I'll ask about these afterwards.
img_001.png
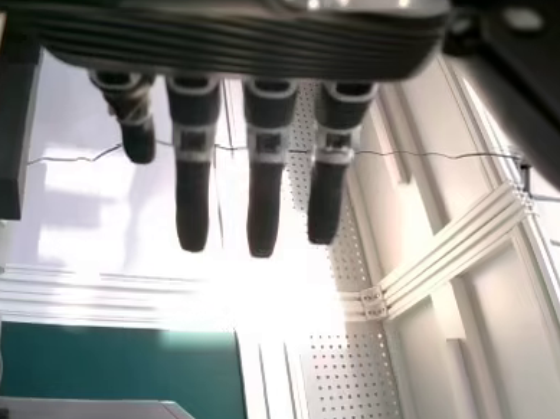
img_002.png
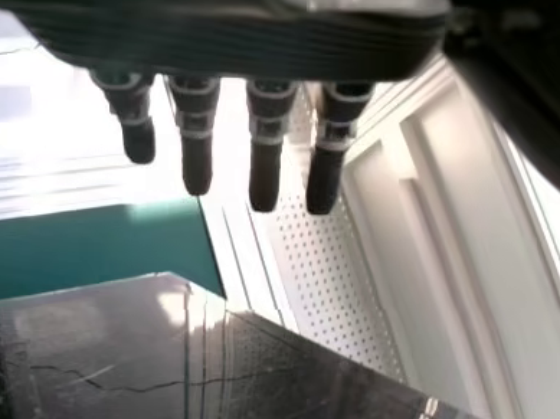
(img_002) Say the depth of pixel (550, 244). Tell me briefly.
91.5 centimetres from the camera.

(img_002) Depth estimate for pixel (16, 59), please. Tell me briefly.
Roughly 108.2 centimetres.

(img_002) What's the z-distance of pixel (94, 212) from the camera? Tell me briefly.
Close to 105.7 centimetres.

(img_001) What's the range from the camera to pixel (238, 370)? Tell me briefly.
Looks like 107.6 centimetres.

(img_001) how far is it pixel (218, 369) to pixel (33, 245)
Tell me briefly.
Looks like 44.2 centimetres.

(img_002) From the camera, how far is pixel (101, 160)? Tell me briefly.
Depth: 109.6 centimetres.

